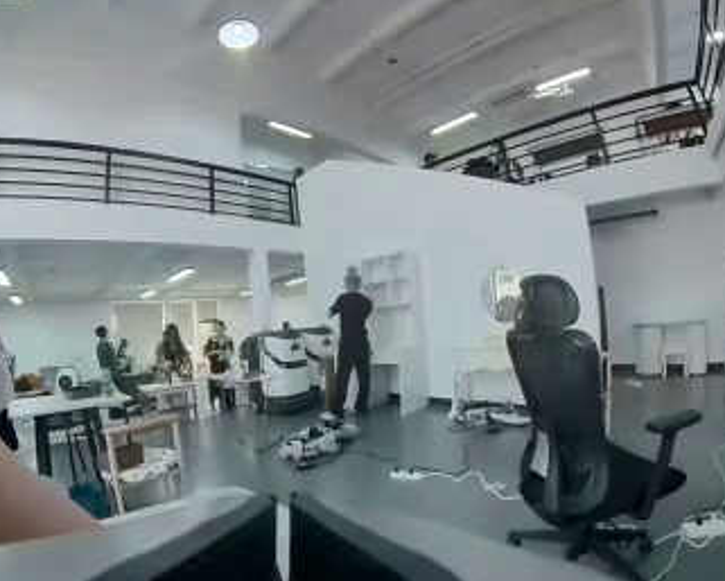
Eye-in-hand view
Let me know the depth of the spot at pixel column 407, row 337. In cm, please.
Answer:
It's about 428.4cm away.
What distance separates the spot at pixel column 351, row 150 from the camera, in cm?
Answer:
Looks like 722.0cm.
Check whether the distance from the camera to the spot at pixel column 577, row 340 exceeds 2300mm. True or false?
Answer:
False
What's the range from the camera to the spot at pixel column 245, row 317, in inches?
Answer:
About 234.1in from the camera.
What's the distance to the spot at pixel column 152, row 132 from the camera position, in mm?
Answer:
I'd estimate 4169mm.
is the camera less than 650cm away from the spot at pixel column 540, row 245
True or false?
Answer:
True
